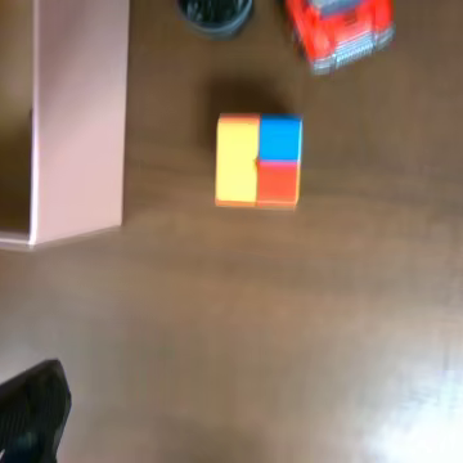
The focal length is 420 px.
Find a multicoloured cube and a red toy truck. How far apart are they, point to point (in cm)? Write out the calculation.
Multicoloured cube: pixel (260, 139), depth ≈ 25.4 cm
Red toy truck: pixel (342, 27), depth ≈ 25.1 cm
Offset across the image ≈ 8.4 cm
Depth offset = 25.4 - 25.1 = 0.3 cm
Distance = sqrt(offset across the image^2 + depth offset^2) = sqrt(8.4^2 + 0.3^2) = 8.4 cm
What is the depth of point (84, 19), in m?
0.246
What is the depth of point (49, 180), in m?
0.223
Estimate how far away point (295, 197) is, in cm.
25.7
